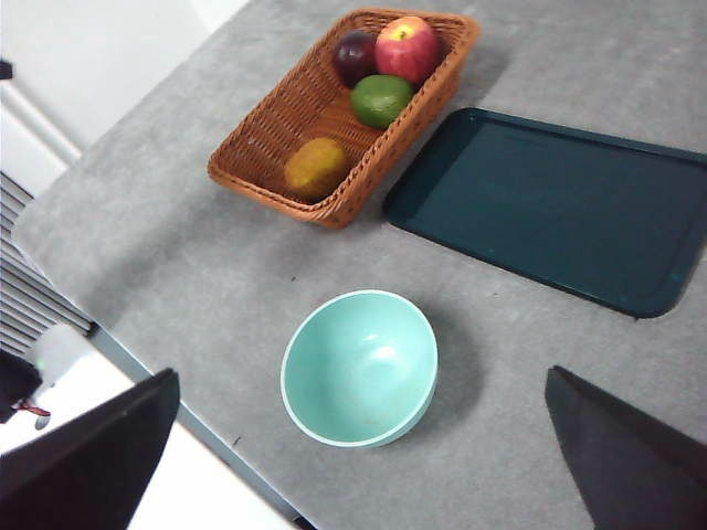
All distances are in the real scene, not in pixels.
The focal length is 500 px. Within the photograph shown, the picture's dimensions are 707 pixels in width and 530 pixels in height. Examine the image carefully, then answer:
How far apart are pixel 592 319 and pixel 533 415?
0.287 ft

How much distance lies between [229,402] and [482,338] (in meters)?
0.23

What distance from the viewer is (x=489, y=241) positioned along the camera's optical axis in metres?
0.44

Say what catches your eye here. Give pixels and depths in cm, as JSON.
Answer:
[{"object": "dark purple fruit", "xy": [354, 54], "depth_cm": 55.5}, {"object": "flat dark green tray", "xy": [552, 204], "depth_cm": 44.0}]

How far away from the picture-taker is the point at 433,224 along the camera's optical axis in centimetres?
47.0

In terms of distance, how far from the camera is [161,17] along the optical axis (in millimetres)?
1394

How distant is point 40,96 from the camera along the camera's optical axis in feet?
4.13

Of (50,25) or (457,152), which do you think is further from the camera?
(50,25)

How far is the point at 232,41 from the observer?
80.6 centimetres

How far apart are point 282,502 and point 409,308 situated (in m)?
0.18

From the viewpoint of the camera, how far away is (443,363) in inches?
15.76

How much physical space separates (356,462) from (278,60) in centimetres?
58.0

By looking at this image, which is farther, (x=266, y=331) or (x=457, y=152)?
(x=457, y=152)

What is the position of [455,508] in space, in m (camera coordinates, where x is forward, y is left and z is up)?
(0.340, -0.063, -0.166)

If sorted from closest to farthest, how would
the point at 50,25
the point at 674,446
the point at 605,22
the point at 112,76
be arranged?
1. the point at 674,446
2. the point at 605,22
3. the point at 50,25
4. the point at 112,76

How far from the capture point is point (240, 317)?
19.33 inches

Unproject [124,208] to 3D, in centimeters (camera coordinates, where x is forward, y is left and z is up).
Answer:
(65.3, 31.1, 7.3)

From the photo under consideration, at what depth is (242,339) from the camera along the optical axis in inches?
18.72
